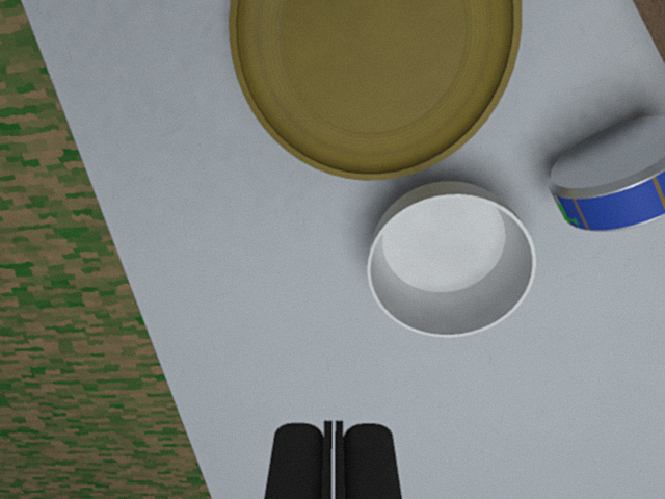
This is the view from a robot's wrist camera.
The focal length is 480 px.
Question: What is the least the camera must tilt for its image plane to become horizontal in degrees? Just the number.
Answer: 29

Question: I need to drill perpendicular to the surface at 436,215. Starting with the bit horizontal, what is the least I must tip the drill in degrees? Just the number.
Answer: 90

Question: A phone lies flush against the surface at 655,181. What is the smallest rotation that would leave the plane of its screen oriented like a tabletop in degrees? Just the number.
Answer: 5

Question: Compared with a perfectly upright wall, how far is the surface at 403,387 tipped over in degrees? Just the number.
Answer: 90

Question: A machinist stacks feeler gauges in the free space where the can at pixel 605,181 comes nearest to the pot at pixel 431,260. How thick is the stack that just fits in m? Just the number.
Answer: 0.025

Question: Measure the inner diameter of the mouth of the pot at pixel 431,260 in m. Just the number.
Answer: 0.115

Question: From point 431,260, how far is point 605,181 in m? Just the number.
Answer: 0.148

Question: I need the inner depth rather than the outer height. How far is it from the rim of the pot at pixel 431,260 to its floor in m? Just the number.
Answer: 0.048

